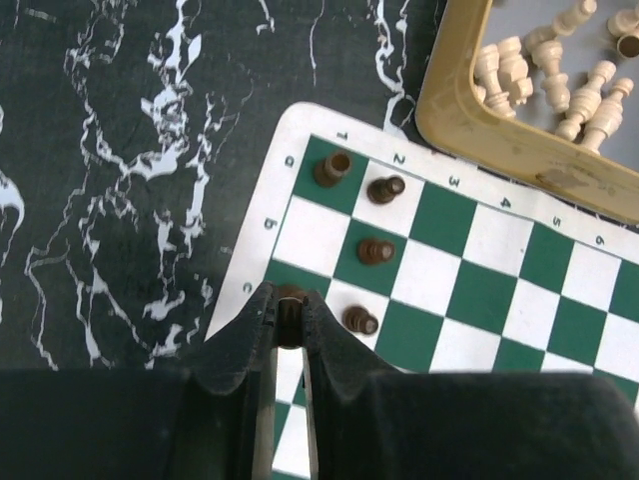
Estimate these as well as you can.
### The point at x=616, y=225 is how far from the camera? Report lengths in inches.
It's roughly 11.6 inches from the lens.

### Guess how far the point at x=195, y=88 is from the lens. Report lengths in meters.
0.237 meters, roughly.

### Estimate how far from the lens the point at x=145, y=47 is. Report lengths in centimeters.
It's 23.2 centimeters away.

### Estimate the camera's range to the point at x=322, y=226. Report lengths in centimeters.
Maybe 24.8 centimeters.

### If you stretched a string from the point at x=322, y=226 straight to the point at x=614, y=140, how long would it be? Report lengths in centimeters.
It comes to 20.5 centimeters.

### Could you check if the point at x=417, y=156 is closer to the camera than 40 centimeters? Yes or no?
yes

